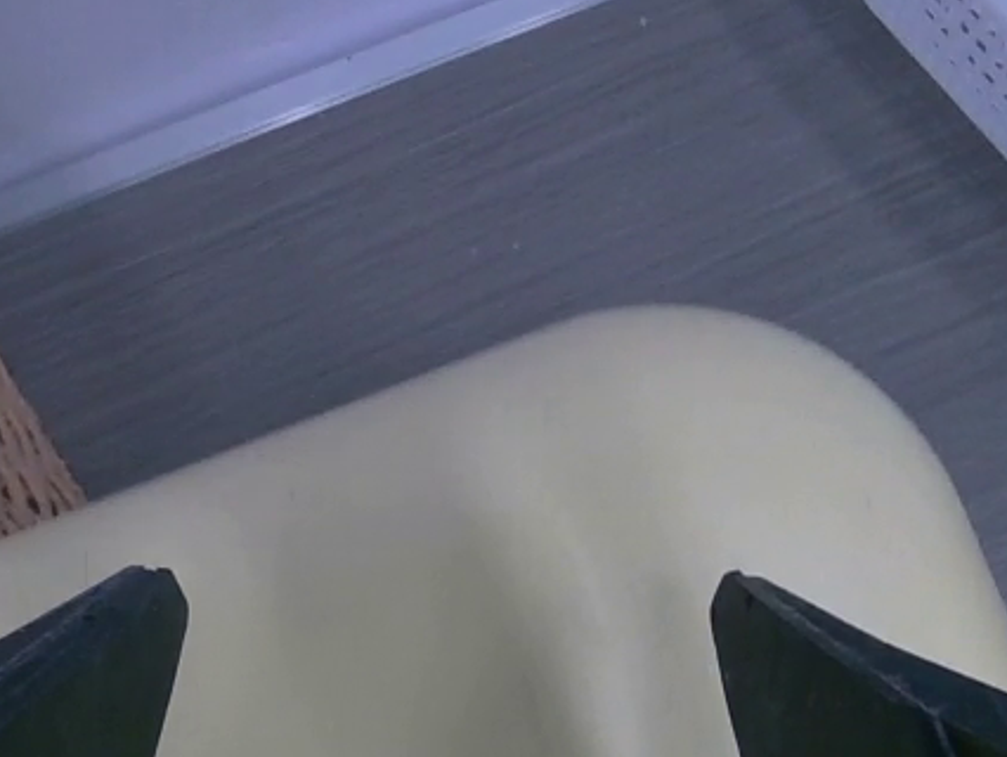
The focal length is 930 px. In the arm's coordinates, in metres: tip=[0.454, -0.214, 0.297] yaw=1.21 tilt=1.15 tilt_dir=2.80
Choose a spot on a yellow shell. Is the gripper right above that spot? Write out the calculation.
Yellow shell: at (514, 474)
Spot straight below the gripper: (459, 626)
Gap right in the image ≈ 0.011 m
Gap up in the image ≈ 0.033 m
Image right, in the arm's axes = (cos(yaw), sin(yaw)) = (cos(1.21), sin(1.21)) = (0.353, 0.936)
Image up, in the arm's axes = (-sin(yaw), cos(yaw)) = (-0.936, 0.353)
Move = gap right × image right + gap up × image up = 0.011 × (0.353, 0.936) + 0.033 × (-0.936, 0.353) = (-0.027, 0.022) m
Target = tip + move = (0.454, -0.214) + (-0.027, 0.022) = (0.427, -0.192) m
Length of the move = √((-0.027)² + 0.022²) = 0.035 m
Lined up (within 0.02 m)? 0.035 ≥ 0.02, so no
